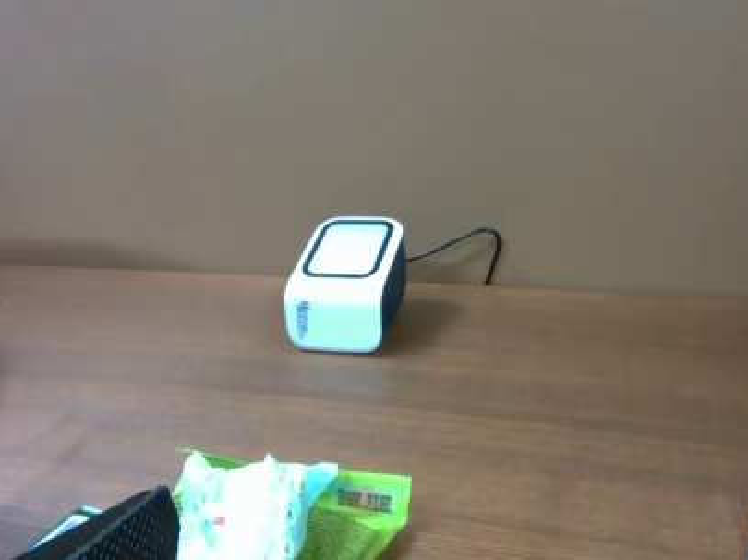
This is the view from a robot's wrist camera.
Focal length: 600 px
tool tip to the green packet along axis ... 0.171 m.
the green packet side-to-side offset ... Left 0.059 m.
